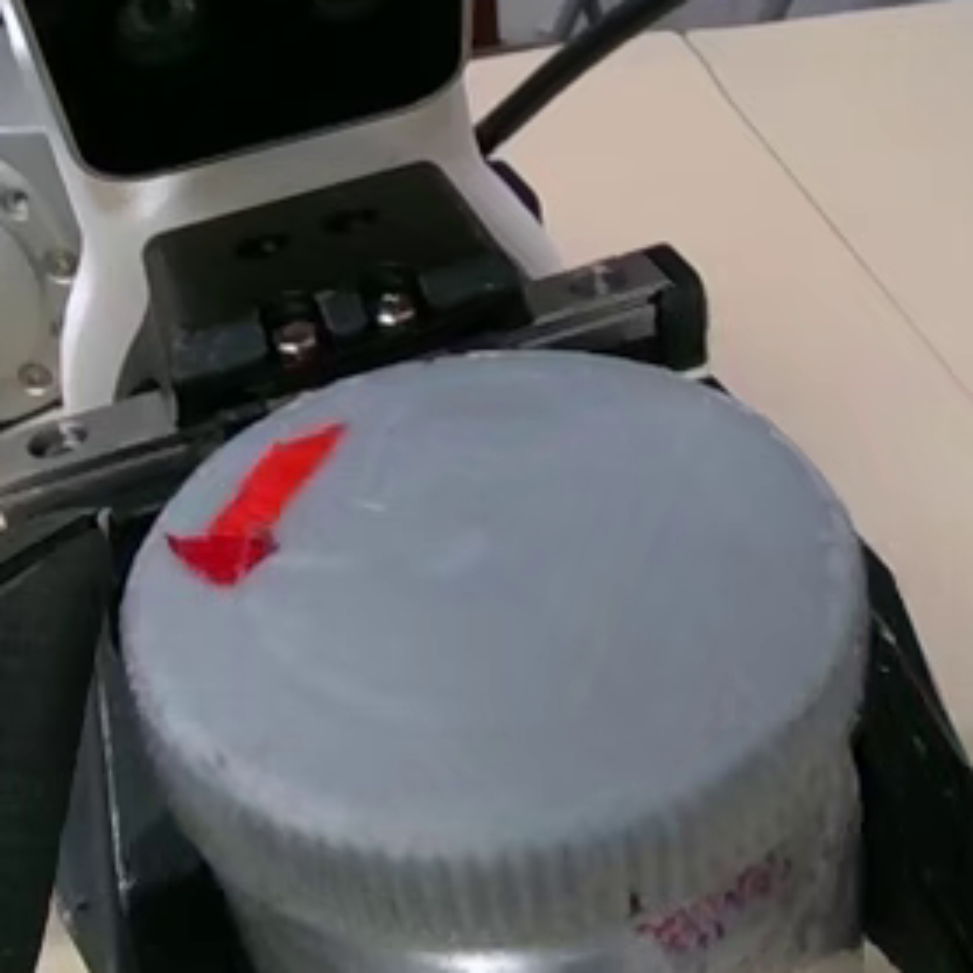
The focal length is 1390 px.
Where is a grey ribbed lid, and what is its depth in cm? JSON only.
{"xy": [530, 684], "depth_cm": 7.7}
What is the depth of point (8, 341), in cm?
22.9
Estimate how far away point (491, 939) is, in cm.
7.3
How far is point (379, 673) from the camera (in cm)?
7.9
